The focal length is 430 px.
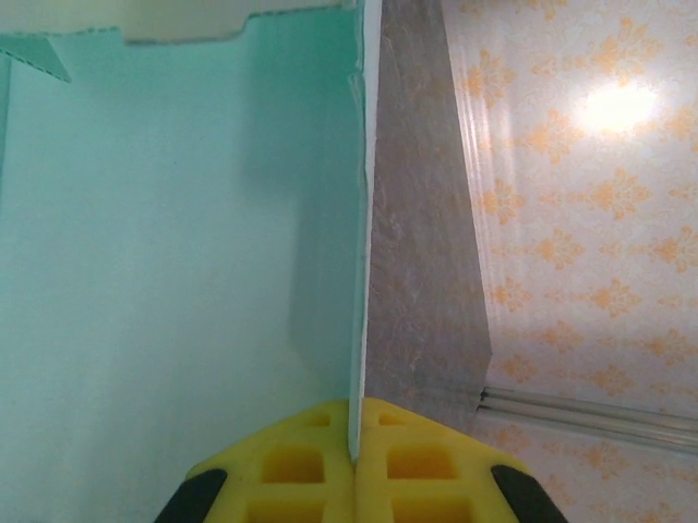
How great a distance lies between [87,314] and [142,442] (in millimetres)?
39

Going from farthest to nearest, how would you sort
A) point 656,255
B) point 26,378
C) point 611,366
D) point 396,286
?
point 611,366
point 656,255
point 396,286
point 26,378

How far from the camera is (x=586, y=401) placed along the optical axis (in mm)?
632

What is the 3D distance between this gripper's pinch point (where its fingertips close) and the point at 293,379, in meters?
0.026

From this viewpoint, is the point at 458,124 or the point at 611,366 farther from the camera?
the point at 611,366

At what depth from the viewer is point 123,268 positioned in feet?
0.399

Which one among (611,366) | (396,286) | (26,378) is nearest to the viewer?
(26,378)

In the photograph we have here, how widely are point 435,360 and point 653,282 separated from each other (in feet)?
0.943

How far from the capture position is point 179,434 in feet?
0.386

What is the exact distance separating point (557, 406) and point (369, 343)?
48.4cm

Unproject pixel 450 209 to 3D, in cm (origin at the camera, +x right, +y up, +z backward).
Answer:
(10.5, 5.2, -46.1)

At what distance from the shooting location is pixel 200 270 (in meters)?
0.122

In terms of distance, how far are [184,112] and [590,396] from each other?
0.686 m

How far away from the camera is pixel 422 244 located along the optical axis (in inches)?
15.33

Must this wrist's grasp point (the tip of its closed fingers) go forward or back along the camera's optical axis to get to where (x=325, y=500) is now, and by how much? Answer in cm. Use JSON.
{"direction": "back", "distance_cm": 3.6}

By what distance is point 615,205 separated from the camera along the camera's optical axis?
1.529ft

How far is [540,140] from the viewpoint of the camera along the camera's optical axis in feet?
1.513

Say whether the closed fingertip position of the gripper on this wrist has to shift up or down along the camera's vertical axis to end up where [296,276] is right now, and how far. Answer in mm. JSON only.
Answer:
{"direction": "up", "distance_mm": 30}

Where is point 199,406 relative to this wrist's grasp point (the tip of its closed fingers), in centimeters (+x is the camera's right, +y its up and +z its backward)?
(-4.3, -0.6, -2.4)

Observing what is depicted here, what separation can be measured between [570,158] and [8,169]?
0.483 metres

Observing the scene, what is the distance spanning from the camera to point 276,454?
7.1cm

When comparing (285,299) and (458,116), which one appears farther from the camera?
(458,116)

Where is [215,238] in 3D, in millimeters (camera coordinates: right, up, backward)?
(-40, 6, -122)

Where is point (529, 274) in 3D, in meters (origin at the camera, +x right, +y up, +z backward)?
(0.231, -0.021, -0.557)

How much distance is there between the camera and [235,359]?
118 mm

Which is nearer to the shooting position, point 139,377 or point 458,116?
point 139,377

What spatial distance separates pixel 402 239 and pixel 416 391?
0.140 m
